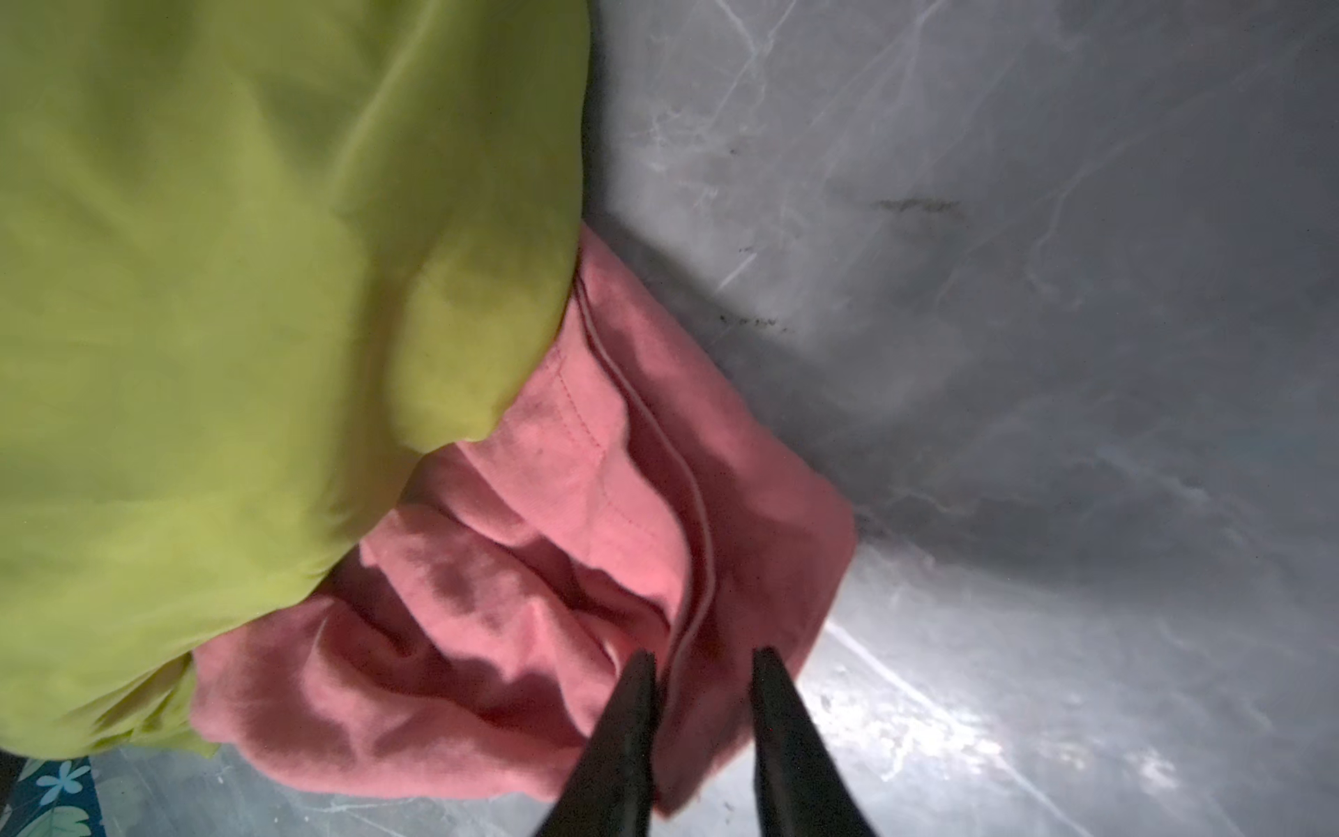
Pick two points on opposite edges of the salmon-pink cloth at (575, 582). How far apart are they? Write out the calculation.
Actual span ≈ 13.8 cm
Endpoints: (377, 796), (742, 402)
Apparent span = √((742 - 377)² + (796 - 402)²) = 537 px
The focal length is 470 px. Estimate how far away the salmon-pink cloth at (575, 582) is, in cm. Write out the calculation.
Depth = focal length × actual span / apparent span = 470 × 13.8 / 537 = 12.1 cm
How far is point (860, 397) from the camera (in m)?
0.110
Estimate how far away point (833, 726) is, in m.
0.122
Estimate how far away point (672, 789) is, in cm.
8.1
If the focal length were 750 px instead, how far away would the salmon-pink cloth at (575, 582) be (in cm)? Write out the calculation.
Depth = focal length × actual span / apparent span = 750 × 13.8 / 537 = 19.3 cm
